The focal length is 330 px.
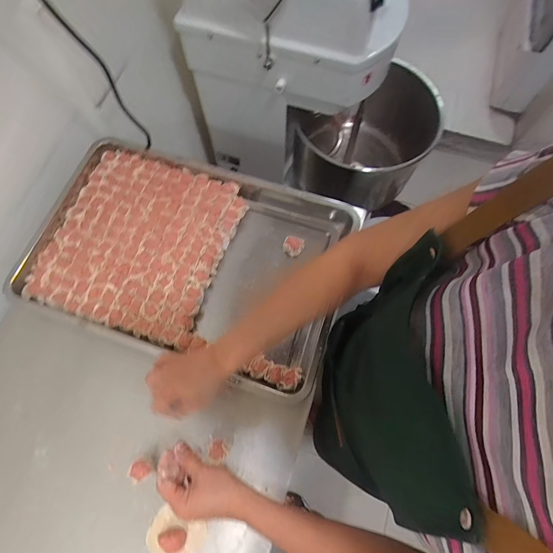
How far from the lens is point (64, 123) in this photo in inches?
29.98

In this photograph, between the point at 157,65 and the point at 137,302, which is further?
the point at 157,65

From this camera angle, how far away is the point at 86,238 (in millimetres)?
685

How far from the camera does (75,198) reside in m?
0.724

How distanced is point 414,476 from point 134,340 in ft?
1.613

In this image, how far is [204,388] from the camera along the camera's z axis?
44.1cm

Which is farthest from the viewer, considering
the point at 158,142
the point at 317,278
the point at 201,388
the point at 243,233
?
the point at 158,142

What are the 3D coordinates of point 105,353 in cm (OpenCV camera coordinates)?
(-30.8, 13.8, 60.1)

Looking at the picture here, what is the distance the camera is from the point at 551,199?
220 mm

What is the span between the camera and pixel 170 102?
1.258m

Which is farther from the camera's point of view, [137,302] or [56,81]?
[56,81]

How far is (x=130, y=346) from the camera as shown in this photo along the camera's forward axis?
0.592 metres

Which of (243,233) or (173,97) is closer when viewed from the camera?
(243,233)

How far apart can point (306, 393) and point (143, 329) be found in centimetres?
31.4

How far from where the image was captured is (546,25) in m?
1.571

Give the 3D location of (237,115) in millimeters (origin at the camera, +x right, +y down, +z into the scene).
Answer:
(-129, -532, 1105)

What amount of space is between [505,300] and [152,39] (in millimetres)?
1286

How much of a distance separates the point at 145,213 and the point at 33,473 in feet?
1.667

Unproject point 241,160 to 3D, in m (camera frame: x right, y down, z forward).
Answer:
(-0.141, -0.463, 1.330)

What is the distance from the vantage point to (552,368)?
208 mm

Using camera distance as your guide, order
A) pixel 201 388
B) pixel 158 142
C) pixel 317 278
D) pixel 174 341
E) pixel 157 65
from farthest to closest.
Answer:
pixel 158 142
pixel 157 65
pixel 174 341
pixel 201 388
pixel 317 278

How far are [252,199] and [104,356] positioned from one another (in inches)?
16.77

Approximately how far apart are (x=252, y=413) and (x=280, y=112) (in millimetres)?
887
